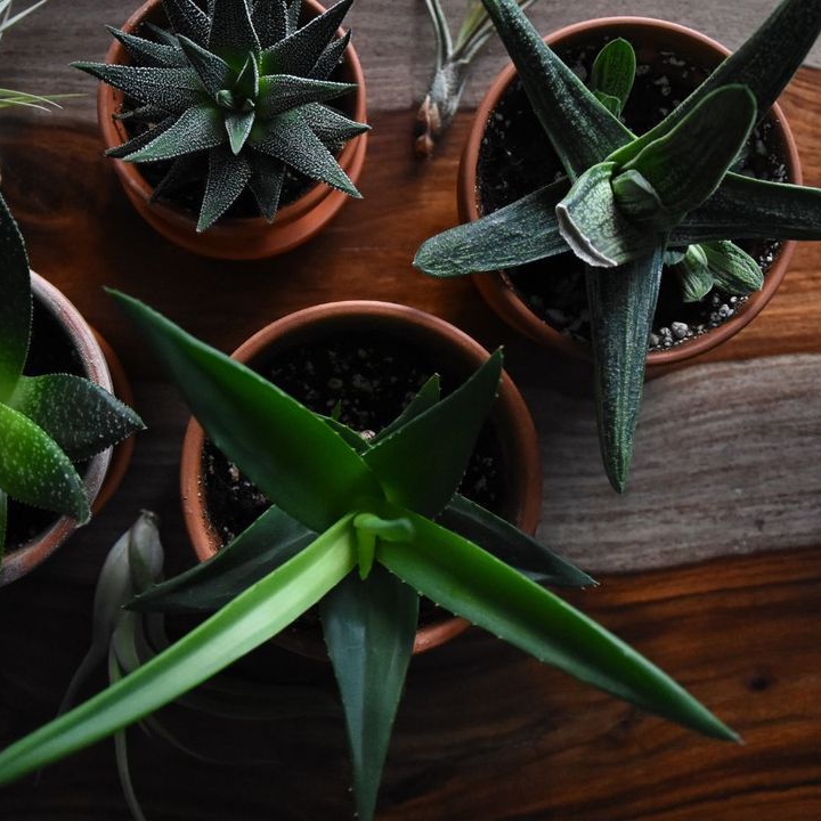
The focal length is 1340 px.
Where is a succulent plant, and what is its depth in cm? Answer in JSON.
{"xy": [341, 567], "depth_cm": 38.0}
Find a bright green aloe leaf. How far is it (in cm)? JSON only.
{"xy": [176, 664], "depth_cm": 32.6}
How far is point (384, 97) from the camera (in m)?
0.578
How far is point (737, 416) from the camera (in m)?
0.586
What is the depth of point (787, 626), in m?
0.592
